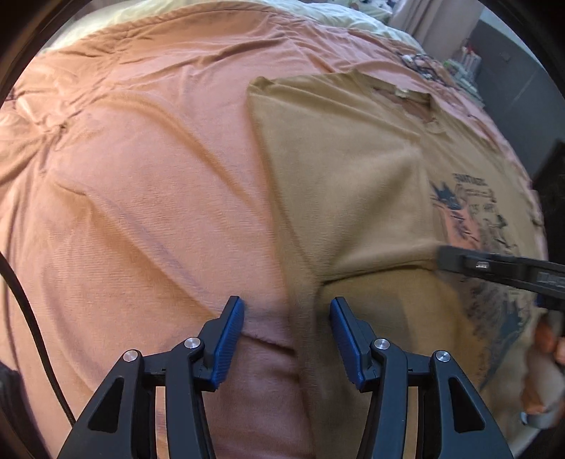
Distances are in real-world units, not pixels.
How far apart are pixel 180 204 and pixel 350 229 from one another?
0.116 metres

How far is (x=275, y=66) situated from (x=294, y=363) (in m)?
0.352

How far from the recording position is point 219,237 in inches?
5.09

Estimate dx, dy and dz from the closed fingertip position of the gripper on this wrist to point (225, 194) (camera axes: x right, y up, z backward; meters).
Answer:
(-0.039, 0.067, -0.012)

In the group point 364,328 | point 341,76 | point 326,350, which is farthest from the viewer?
point 341,76

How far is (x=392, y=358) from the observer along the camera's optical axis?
0.206 ft

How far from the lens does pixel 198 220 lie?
13.2 centimetres

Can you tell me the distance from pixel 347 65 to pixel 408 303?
39.3 centimetres

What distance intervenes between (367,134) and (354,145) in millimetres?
30

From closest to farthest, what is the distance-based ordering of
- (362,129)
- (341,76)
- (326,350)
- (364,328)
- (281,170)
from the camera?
1. (364,328)
2. (326,350)
3. (281,170)
4. (362,129)
5. (341,76)

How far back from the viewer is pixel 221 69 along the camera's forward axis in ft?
0.734

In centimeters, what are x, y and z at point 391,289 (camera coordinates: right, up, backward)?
(7.3, -3.2, -13.0)

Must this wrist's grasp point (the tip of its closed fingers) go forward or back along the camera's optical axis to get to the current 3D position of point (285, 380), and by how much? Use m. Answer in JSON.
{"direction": "back", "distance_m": 0.030}

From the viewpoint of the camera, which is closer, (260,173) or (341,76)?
(260,173)

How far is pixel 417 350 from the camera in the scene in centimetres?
11.3

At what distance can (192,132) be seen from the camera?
6.32 inches

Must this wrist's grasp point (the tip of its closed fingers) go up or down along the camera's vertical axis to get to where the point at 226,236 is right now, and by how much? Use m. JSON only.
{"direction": "up", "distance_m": 0.038}

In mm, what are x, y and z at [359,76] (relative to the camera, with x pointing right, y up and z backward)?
(115, 249, -240)

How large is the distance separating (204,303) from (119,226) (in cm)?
8.2

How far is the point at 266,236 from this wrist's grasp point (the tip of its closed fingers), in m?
0.039

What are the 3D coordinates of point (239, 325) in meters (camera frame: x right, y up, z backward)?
(-0.022, -0.042, -0.102)

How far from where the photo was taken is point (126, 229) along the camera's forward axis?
116 millimetres

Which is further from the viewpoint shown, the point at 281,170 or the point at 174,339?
the point at 281,170

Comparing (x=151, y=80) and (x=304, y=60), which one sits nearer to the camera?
(x=151, y=80)

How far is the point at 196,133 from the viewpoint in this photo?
0.161 metres

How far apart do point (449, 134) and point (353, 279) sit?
32.5 centimetres

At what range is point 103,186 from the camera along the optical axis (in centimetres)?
13.2
